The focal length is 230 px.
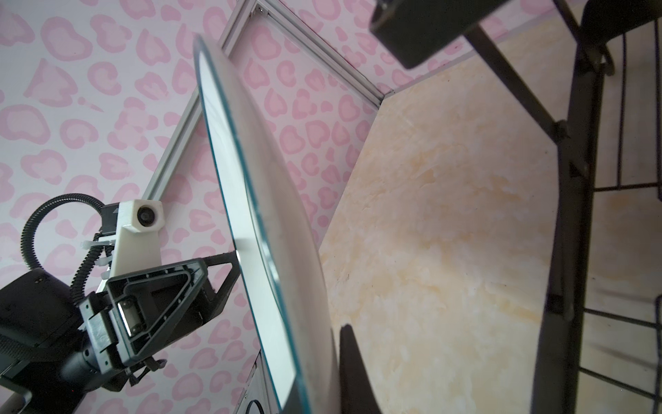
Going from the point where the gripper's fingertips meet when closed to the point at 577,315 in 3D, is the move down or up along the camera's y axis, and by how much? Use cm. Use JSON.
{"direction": "down", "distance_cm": 2.0}

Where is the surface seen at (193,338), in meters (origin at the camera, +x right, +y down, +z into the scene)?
(-0.348, 0.315, 0.596)

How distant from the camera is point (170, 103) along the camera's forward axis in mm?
519

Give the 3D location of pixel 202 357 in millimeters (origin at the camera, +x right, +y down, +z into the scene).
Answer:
(-334, 368, 609)

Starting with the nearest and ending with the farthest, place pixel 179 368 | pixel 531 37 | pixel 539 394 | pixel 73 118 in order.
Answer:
1. pixel 539 394
2. pixel 531 37
3. pixel 73 118
4. pixel 179 368

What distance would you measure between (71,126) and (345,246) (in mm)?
601

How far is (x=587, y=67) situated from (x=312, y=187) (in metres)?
0.549

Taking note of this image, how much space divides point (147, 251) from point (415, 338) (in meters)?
0.323

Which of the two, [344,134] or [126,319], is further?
[344,134]

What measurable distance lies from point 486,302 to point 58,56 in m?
0.799

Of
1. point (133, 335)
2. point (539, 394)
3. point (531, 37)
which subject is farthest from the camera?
point (531, 37)

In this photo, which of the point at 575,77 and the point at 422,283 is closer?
the point at 575,77

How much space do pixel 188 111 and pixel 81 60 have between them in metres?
0.203

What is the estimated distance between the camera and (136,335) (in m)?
0.181

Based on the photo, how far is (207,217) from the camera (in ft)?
1.896

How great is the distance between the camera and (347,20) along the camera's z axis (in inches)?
19.99

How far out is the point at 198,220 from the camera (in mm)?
571

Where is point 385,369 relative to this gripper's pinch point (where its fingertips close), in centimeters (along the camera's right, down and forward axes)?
(7.7, 14.9, 21.2)

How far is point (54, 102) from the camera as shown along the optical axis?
449 millimetres

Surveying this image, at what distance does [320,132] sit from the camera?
660 millimetres

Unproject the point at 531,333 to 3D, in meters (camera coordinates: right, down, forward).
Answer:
(0.178, 0.102, 0.202)

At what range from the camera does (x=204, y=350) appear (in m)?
0.610

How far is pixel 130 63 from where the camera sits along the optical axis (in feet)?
1.591

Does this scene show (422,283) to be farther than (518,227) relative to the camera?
Yes

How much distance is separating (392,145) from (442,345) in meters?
0.365

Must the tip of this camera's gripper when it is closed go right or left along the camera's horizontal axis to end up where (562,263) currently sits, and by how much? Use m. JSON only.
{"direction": "right", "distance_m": 0.151}

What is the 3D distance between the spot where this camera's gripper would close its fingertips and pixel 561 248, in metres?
0.164
